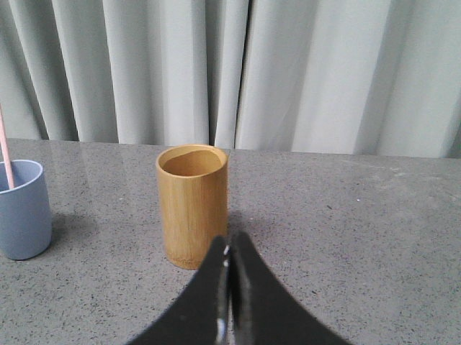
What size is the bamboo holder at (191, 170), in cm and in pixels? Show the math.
Real size ~ 14.7 cm
Opposite edges: (191, 144), (191, 268)
Size in the image = 268 - 144 = 124 px
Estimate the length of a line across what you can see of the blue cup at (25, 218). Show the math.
Real size ~ 11.9 cm
Opposite edges: (25, 160), (25, 259)
Size in the image = 259 - 160 = 99 px
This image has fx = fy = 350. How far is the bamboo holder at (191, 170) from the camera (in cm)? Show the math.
Depth = focal length * real size / size in the image = 350 * 14.7 / 124 = 41.5 cm
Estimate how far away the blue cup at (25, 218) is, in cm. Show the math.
Depth = focal length * real size / size in the image = 350 * 11.9 / 99 = 42.1 cm
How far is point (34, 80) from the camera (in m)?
0.684
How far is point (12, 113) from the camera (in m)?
0.720
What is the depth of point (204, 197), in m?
0.372
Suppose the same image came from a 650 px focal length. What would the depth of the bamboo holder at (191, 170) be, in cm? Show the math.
Depth = focal length * real size / size in the image = 650 * 14.7 / 124 = 77.1 cm
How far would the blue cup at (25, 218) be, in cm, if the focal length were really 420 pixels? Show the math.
Depth = focal length * real size / size in the image = 420 * 11.9 / 99 = 50.5 cm
